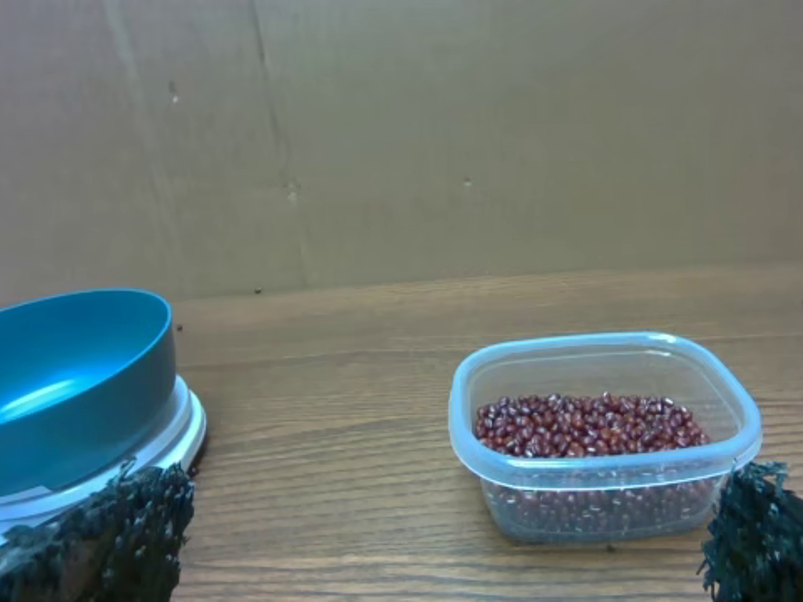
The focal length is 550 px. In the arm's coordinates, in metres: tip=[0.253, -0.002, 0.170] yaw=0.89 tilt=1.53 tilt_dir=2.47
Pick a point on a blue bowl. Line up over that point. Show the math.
Blue bowl: pixel (51, 375)
Spot straight below the gripper: below the picture
Gap right in the picture ≈ -0.307 m
Gap up in the picture ≈ 0.254 m
Picture right, in the arm's axes = (cos(yaw), sin(yaw)) = (cos(0.89), sin(0.89)) = (0.629, 0.777)
Picture up, in the arm's axes = (-sin(yaw), cos(yaw)) = (-0.777, 0.629)
Move = gap right · picture right + gap up · picture up = -0.307 · (0.629, 0.777) + 0.254 · (-0.777, 0.629) = (-0.390, -0.079) m
Goal = tip + move = (0.253, -0.002) + (-0.390, -0.079) = (-0.137, -0.081) m
Length of the move = √((-0.390)² + (-0.079)²) = 0.398 m
Lined up before moving (within 0.02 m)? 0.398 ≥ 0.02, so no
